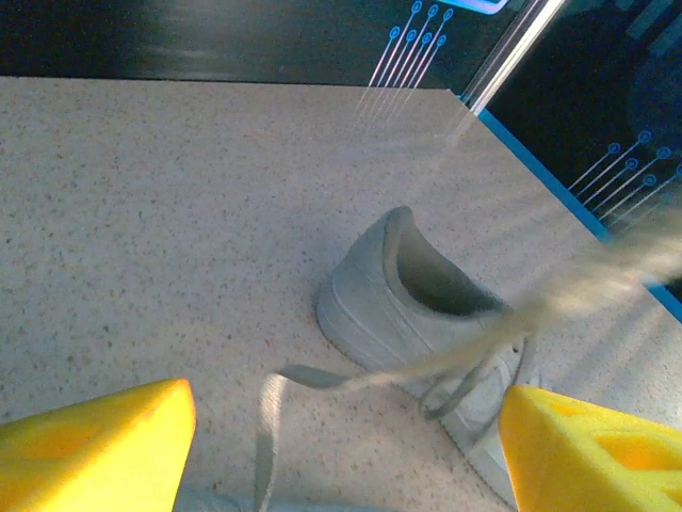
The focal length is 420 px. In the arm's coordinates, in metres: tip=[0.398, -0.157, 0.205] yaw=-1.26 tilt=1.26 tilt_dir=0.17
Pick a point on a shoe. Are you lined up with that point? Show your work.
Shoe: pixel (396, 303)
Where the gripper would land, going straight down: below the picture
Offset right in the picture ≈ 0.081 m
Offset up in the picture ≈ 0.127 m
Picture right, in the arm's axes = (cos(yaw), sin(yaw)) = (cos(-1.26), sin(-1.26)) = (0.306, -0.952)
Picture up, in the arm's axes = (-sin(yaw), cos(yaw)) = (0.952, 0.306)
Move = offset right * picture right + offset up * picture up = 0.081 * (0.306, -0.952) + 0.127 * (0.952, 0.306) = (0.146, -0.038) m
Goal = tip + move = (0.398, -0.157) + (0.146, -0.038) = (0.544, -0.195) m
Distance to move = sqrt(0.146^2 + (-0.038)^2) = 0.151 m
Lined up (within 0.02 m)? 0.151 >= 0.02, so no
